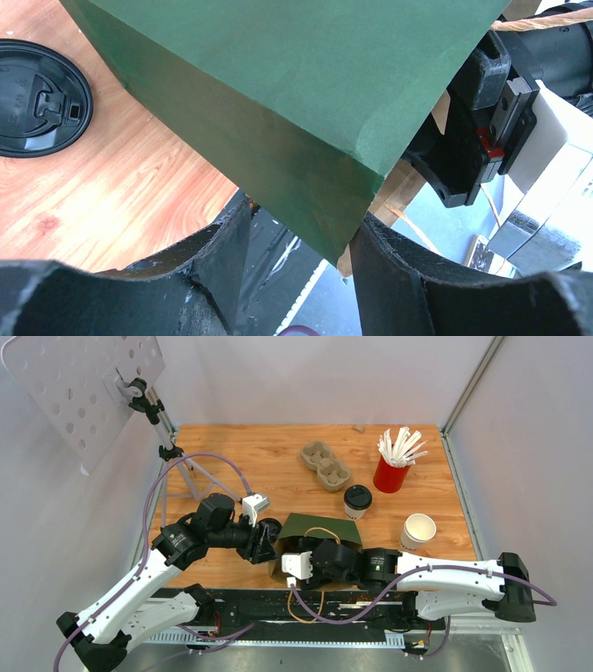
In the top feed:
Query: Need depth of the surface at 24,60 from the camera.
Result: 0.242m
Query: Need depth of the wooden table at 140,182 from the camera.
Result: 0.297m
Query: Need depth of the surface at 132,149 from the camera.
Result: 0.293m
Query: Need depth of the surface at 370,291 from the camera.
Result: 0.101m
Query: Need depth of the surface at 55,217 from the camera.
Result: 0.264m
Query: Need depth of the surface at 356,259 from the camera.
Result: 0.124m
